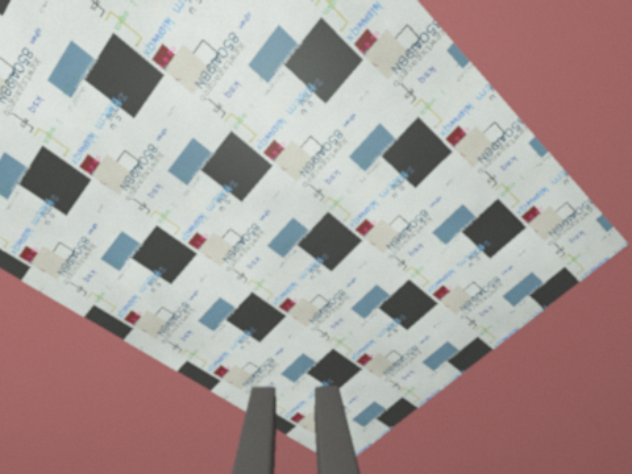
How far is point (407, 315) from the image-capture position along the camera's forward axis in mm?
217

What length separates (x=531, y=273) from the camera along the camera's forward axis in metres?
0.214

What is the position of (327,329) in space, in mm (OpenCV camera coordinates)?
(6, 50, 217)

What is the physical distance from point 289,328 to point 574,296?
6.07 inches

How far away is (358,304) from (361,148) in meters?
0.082

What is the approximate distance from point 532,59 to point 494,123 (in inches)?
1.09

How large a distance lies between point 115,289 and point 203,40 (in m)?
0.125

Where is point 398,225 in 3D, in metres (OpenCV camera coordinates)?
(0.039, -0.005, 0.195)

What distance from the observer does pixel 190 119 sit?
166 mm

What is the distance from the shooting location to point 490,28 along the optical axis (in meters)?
0.164

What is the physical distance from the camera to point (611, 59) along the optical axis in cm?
17.4

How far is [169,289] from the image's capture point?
0.649 feet

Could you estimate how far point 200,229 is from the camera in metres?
0.187

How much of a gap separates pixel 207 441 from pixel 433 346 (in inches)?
5.86

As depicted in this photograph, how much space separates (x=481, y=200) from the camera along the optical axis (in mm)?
194

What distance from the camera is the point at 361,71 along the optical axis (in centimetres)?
16.5

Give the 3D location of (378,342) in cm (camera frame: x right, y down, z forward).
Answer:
(3.4, 5.9, 22.3)
